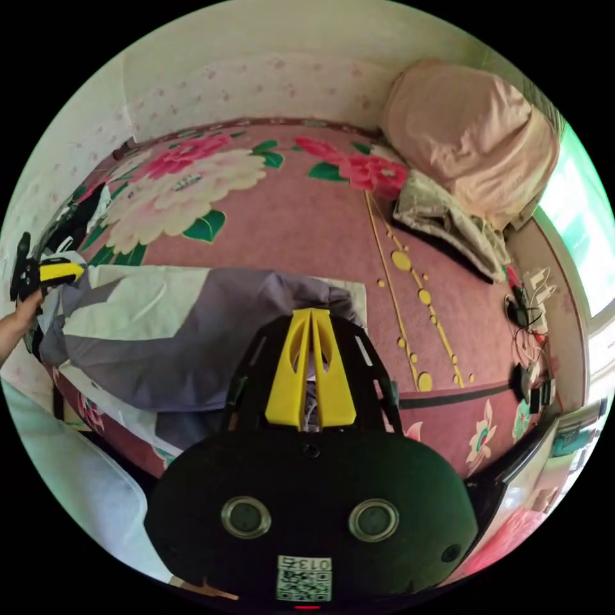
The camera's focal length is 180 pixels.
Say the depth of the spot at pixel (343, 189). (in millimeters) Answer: Roughly 587 millimeters.
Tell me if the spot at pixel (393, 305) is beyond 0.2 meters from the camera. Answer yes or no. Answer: yes
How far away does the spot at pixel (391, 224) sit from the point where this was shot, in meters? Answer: Roughly 0.541 meters.
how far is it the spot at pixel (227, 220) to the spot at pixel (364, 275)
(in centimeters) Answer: Straight line: 40.9 centimeters.
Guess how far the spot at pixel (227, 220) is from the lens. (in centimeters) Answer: Maybe 43.8 centimeters.
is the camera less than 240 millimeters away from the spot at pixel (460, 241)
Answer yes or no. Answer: no
